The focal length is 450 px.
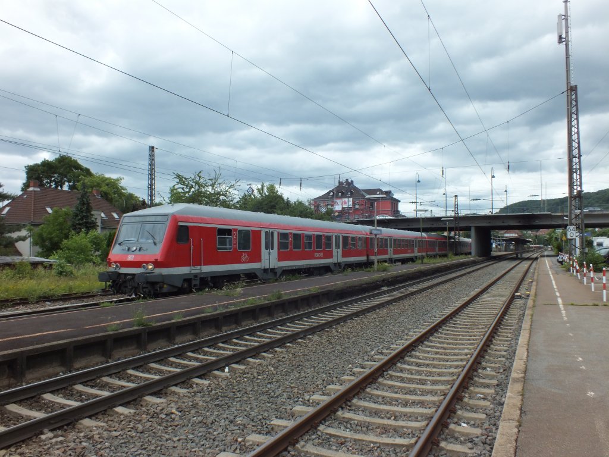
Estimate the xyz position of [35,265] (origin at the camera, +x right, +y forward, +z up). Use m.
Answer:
(-13.16, 21.89, -1.79)

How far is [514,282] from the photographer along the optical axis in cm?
2277

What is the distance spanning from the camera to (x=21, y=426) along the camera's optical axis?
4.33 meters

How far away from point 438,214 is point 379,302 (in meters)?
52.9

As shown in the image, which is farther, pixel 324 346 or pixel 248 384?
pixel 324 346

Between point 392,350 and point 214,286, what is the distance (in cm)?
901

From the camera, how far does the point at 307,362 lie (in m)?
7.35

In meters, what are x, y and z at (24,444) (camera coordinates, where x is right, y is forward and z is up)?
(-2.68, 4.28, -2.07)

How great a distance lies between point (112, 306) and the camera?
1141cm

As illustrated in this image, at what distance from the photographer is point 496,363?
7281 millimetres

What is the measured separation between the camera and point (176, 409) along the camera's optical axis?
527cm

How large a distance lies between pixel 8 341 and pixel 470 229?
234 feet

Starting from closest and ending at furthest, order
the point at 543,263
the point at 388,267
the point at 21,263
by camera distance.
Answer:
the point at 21,263 → the point at 388,267 → the point at 543,263

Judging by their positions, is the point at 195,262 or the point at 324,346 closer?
the point at 324,346

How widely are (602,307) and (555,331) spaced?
4358mm

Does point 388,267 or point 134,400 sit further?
point 388,267

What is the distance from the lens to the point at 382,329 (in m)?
10.2

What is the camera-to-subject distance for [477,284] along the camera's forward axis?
71.8 ft

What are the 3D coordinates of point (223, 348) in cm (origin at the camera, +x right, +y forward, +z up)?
(-149, 826, -222)

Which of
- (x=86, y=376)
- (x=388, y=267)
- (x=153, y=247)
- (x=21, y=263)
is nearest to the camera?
(x=86, y=376)

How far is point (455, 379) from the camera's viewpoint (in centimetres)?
627

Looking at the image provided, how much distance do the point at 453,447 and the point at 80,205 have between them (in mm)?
40447

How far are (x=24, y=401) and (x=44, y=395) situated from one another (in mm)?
224
